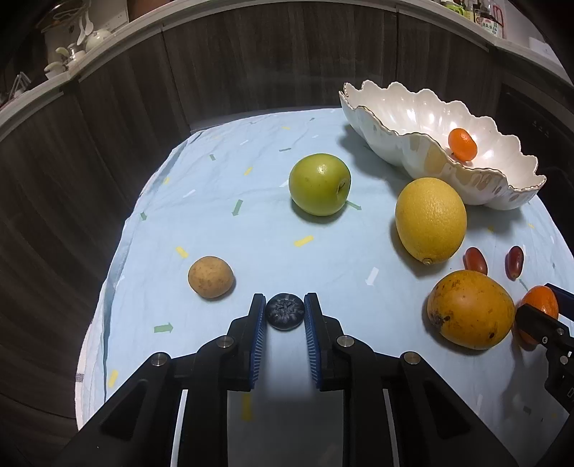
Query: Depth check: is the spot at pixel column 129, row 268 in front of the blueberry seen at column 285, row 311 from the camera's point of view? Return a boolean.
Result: False
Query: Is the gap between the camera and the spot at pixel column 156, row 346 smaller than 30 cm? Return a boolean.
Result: True
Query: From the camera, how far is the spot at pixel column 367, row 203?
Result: 18.0 cm.
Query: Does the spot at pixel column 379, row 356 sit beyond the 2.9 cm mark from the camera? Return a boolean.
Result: True
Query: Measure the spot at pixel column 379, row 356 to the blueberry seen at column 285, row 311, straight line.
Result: 5.2 cm.
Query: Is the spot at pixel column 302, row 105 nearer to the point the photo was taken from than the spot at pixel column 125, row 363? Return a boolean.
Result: False
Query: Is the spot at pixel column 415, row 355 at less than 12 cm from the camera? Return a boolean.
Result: True
